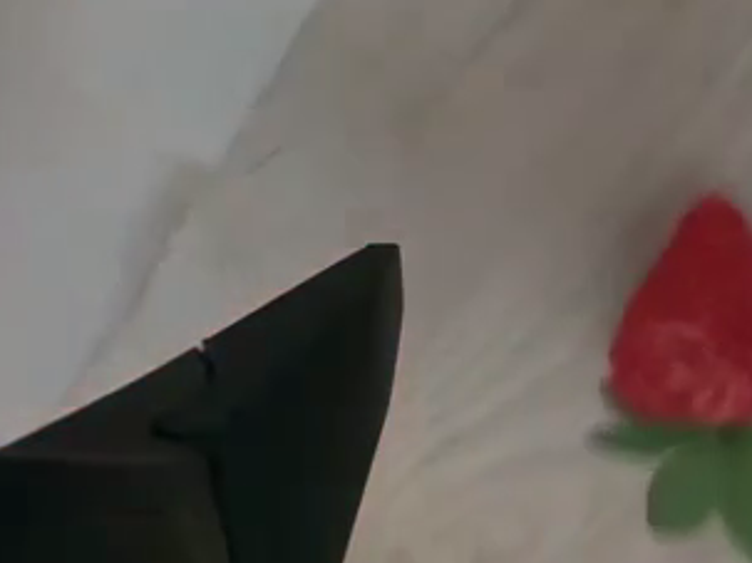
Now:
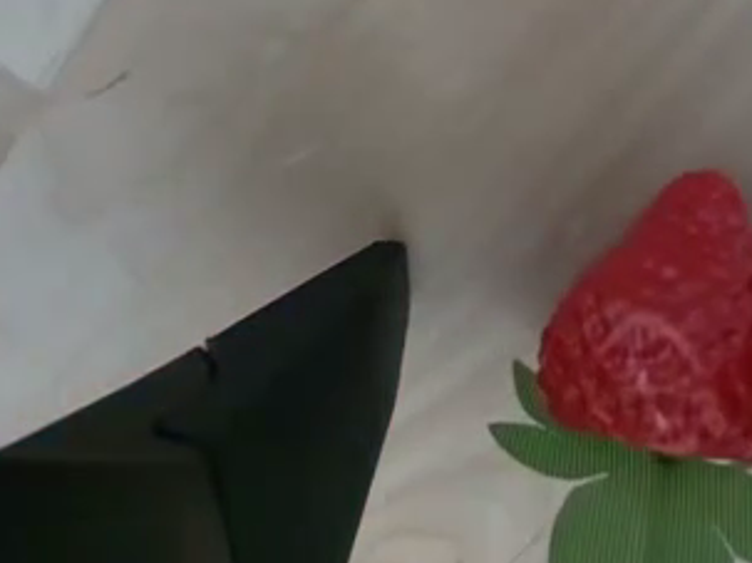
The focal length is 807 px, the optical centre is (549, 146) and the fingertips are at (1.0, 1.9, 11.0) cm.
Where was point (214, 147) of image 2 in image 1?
[340, 206]
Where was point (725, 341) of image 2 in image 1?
[742, 332]
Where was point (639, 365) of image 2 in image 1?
[678, 362]
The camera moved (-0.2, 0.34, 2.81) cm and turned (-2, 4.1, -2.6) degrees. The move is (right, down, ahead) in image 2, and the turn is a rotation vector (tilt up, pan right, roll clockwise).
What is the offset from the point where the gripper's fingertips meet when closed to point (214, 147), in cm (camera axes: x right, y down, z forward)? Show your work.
Same point in image 1: (340, 206)
Lens distortion: small
Corrected for the turn = (340, 206) rotated by (2, -4.1, 2.6) degrees = (276, 168)
Shift in x = 276 - 214 = 62 px
Pixels from centre = 276 - 549 = -273 px
Depth = (focal length * move right - pixels from centre * move ahead) / shift = (807 * (-0.2) - (-273) * 2.81) / 62 = (-161.4 - (-767.13)) / 62 = 605.73 / 62 = 9.8 cm
Right of the camera = (x - centre x) * depth / focal length = (214 - 549) * 9.8 / 807 = -4.1 cm
Down from the camera = (y - centre y) * depth / focal length = (147 - 146) * 9.8 / 807 = 0.0 cm
Offset = (right, down, depth) - fingertips = (-4.1, 0.0, 9.8) - (1.0, 1.9, 11.0) = (-5.1, -1.9, -1.2) cm
Between the fingers? no
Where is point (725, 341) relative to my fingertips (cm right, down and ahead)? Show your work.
Same point in image 1: (742, 332)
Lens distortion: small
Corrected for the turn = (742, 332) rotated by (2, -4.1, 2.6) degrees = (673, 307)
Shift in x = 673 - 725 = -52 px
Pixels from centre = 673 - 549 = 124 px
Depth = (focal length * move right - pixels from centre * move ahead) / shift = (807 * (-0.2) - 124 * 2.81) / (-52) = (-161.4 - 348.44) / (-52) = -509.84 / (-52) = 9.8 cm
Right of the camera = (x - centre x) * depth / focal length = (725 - 549) * 9.8 / 807 = 2.1 cm
Down from the camera = (y - centre y) * depth / focal length = (341 - 146) * 9.8 / 807 = 2.4 cm
Offset = (right, down, depth) - fingertips = (2.1, 2.4, 9.8) - (1.0, 1.9, 11.0) = (1.1, 0.5, -1.2) cm
Between the fingers? yes
